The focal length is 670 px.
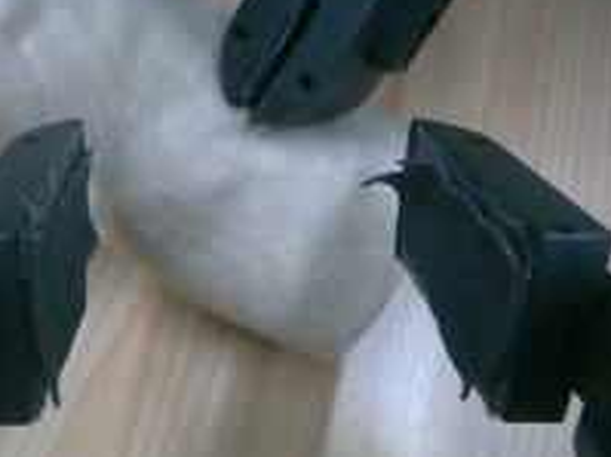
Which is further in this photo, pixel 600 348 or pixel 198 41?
pixel 198 41

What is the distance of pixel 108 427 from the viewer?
0.12m

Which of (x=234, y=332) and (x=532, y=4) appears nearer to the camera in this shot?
(x=234, y=332)

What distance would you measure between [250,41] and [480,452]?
0.09 meters

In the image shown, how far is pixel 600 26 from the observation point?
0.17m

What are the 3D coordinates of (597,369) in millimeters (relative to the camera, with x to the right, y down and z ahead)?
(31, 15, 78)

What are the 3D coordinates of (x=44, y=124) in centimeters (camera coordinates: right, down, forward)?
(-3.7, -1.5, 8.9)

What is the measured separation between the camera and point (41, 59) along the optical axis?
0.298 feet

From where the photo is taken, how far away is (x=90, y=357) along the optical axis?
0.12 m

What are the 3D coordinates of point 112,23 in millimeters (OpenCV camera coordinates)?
(-31, -33, 102)

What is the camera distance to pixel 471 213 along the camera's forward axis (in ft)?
0.28

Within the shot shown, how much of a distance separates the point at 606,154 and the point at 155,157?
0.10 meters

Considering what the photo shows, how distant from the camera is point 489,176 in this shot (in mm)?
87

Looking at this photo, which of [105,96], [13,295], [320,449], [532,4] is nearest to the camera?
[13,295]

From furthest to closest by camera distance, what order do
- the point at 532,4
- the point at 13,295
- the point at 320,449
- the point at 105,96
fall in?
1. the point at 532,4
2. the point at 320,449
3. the point at 105,96
4. the point at 13,295

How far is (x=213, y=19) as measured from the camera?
11.7 cm

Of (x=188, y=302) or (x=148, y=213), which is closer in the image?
(x=148, y=213)

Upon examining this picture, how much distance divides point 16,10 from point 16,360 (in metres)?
0.05

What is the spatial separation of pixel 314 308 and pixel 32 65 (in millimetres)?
62

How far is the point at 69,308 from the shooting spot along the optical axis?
0.281 ft

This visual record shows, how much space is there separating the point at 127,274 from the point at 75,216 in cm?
4.6

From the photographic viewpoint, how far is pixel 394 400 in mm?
132

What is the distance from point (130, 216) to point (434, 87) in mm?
80
